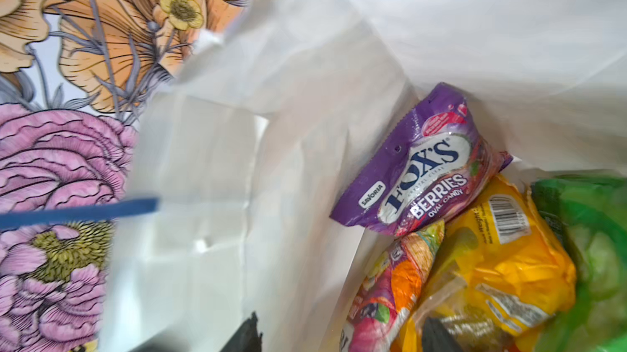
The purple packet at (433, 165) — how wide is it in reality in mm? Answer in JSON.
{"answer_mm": 105}
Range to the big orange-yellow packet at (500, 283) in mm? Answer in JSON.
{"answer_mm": 188}
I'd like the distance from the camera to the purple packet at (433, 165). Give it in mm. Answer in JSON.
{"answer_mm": 210}
